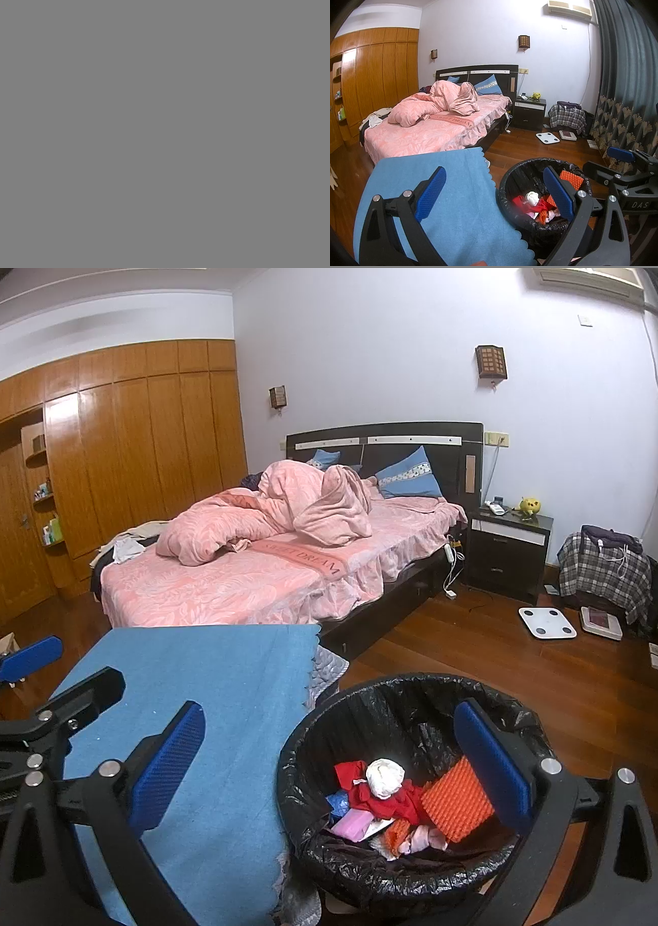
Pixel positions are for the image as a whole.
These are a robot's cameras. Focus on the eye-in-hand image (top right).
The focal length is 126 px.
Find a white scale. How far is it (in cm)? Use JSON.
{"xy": [547, 138], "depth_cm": 174.3}
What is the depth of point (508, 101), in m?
2.006
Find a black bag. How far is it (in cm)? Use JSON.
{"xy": [536, 163], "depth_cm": 51.2}
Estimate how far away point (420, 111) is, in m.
1.022
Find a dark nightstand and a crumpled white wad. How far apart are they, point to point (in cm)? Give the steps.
Dark nightstand: pixel (529, 112), depth ≈ 185.1 cm
Crumpled white wad: pixel (532, 197), depth ≈ 40.2 cm
Offset across the image ≈ 68.2 cm
Depth offset = 185.1 - 40.2 = 144.9 cm
Distance = √(offset across the image² + depth offset²) = √(68.2² + 144.9²) = 160.1 cm
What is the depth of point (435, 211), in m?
0.301
